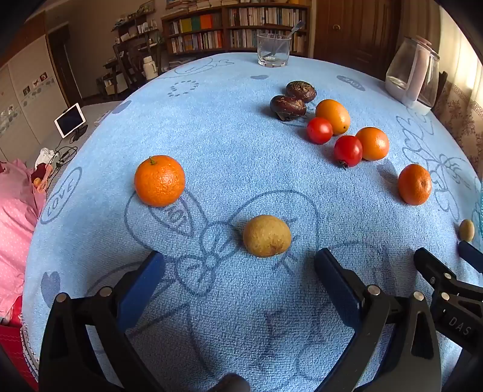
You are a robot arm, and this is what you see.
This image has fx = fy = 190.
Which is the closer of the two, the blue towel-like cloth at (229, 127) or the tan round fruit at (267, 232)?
tan round fruit
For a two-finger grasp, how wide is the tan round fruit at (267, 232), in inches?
1.1
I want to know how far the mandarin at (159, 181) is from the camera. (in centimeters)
11.4
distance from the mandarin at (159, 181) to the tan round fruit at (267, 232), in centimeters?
7.5
